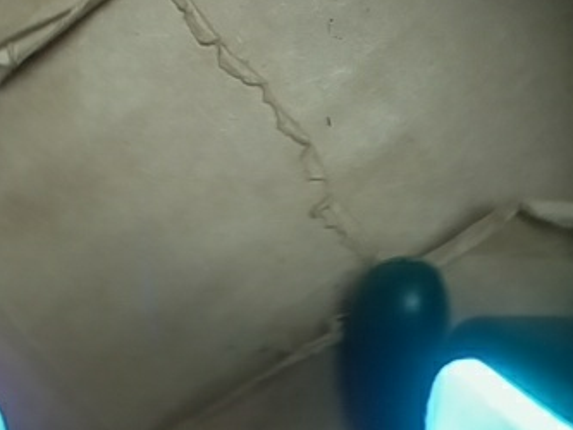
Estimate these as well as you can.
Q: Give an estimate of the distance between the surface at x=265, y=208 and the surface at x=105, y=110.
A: 49mm
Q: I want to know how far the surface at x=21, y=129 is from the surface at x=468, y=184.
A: 117mm
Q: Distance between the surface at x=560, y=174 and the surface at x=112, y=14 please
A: 123mm
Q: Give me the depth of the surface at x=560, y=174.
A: 157mm
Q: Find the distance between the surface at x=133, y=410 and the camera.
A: 154mm
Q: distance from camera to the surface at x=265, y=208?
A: 151mm
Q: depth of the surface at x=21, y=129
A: 138mm
